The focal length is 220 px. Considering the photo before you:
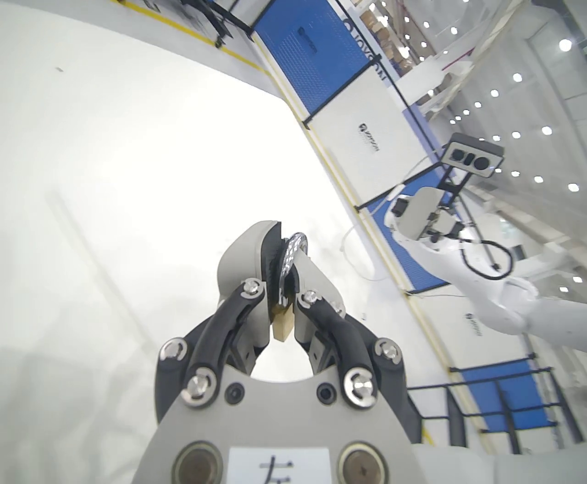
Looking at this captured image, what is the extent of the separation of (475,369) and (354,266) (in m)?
4.35

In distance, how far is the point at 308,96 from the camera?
9.425 ft

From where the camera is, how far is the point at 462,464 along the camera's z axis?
0.28 metres

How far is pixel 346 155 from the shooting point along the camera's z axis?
2975 mm

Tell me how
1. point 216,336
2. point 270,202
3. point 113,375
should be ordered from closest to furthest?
point 216,336 < point 113,375 < point 270,202

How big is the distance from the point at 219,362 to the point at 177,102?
0.34 metres

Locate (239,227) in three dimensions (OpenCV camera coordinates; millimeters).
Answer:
(-60, -20, 292)

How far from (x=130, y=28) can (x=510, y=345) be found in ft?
17.89

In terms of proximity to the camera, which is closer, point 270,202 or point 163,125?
point 163,125

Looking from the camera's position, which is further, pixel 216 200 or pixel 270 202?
pixel 270 202

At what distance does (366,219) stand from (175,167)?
3.24m

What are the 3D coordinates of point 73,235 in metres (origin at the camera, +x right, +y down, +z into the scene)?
(-0.156, -0.005, 0.154)

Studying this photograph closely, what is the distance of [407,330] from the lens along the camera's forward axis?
114.03 inches

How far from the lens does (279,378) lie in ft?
0.83

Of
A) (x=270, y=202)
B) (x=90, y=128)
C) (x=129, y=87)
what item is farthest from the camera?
(x=270, y=202)

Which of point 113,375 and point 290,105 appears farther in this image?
point 290,105

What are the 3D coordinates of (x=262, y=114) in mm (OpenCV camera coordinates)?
(-50, -286, 484)

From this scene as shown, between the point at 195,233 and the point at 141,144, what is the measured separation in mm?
110

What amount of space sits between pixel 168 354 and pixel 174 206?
7.72 inches

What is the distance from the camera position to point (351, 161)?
2977mm

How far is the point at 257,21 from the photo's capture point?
2.75 metres

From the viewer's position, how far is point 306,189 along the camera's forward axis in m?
0.51

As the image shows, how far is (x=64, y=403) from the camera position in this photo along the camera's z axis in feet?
0.39
